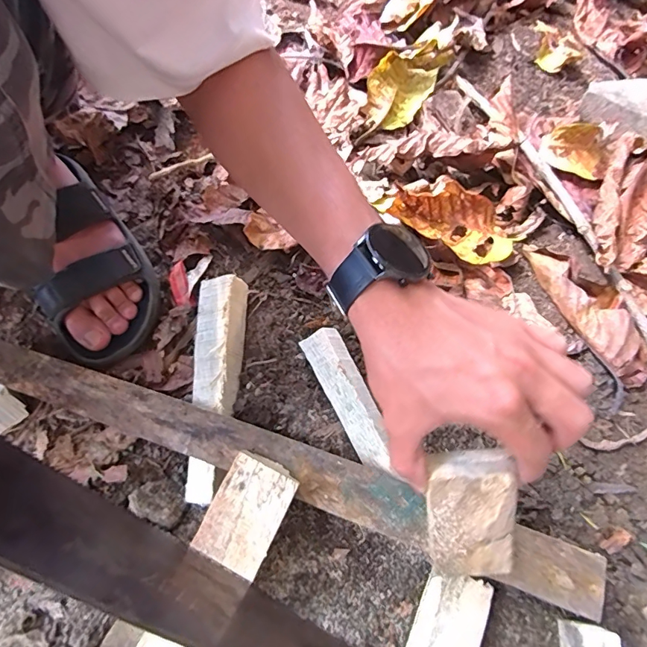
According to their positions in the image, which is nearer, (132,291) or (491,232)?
(132,291)

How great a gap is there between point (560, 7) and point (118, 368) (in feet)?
2.941

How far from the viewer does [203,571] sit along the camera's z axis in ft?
0.979

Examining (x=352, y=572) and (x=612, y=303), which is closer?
(x=352, y=572)

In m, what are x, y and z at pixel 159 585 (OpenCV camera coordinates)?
(-0.097, 0.155, 0.262)

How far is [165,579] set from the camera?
0.270 meters

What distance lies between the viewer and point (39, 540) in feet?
0.812

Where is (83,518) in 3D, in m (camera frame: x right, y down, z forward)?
(-0.157, 0.127, 0.287)

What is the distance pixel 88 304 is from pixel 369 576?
35.6 centimetres

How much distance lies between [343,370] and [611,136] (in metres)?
0.474

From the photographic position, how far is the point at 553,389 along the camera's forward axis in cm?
23.5

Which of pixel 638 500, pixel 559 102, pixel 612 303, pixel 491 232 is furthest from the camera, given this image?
pixel 559 102

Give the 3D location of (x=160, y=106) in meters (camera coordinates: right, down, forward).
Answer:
(-0.212, -0.283, 0.576)

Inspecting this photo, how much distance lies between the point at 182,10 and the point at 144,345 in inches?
11.94

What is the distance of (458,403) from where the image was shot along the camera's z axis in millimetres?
232

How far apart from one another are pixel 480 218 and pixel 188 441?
1.325 feet

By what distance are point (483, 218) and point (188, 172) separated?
36.2 cm

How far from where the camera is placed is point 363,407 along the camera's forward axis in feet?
1.341

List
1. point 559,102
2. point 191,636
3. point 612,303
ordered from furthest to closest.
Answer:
point 559,102 > point 612,303 > point 191,636

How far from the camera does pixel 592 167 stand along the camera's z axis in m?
0.549

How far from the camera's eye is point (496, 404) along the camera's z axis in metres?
0.223

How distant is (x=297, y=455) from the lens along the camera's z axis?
0.366 metres

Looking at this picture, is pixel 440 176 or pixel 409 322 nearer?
pixel 409 322
